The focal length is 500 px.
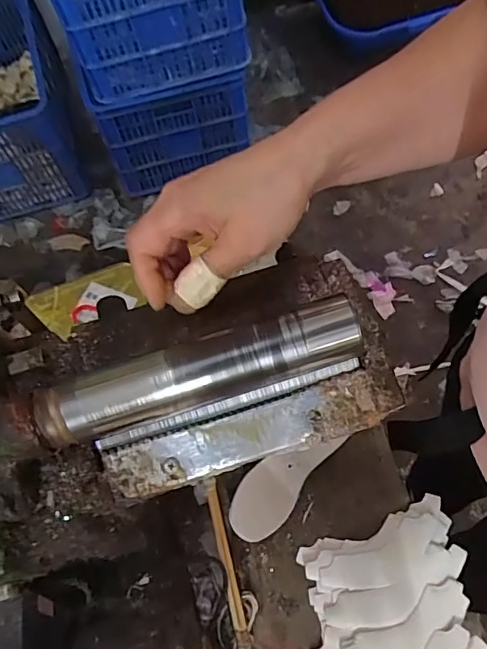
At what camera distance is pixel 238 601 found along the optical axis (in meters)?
0.42

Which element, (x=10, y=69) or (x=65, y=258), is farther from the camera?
(x=10, y=69)

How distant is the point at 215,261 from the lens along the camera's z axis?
0.954ft

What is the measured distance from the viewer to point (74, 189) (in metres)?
1.58

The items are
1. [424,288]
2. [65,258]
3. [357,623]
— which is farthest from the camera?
[65,258]

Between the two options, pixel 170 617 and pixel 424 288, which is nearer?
pixel 170 617

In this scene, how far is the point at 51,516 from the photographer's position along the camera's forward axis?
0.28m

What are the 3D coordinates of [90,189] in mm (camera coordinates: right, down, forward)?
(-450, -386, 1614)

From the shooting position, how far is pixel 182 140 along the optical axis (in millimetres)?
1477

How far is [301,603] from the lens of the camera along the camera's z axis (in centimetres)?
43.1

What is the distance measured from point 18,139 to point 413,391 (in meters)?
1.19

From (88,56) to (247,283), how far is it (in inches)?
43.28

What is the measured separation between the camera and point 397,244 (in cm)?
140.1

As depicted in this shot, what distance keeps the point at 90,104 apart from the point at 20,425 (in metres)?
1.21

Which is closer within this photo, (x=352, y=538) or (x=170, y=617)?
(x=170, y=617)

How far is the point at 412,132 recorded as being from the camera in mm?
303

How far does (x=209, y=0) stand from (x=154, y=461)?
47.15 inches

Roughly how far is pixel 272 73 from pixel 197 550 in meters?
1.66

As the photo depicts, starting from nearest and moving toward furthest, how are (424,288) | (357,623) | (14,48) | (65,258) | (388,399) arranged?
(388,399) → (357,623) → (424,288) → (65,258) → (14,48)

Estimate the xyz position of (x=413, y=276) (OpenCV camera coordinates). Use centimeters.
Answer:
(46.9, -12.2, 138.4)

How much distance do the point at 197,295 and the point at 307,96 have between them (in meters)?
1.67

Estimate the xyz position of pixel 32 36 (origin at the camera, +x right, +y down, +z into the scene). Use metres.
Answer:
(-0.581, -0.787, 1.586)

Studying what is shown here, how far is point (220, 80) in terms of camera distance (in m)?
1.36
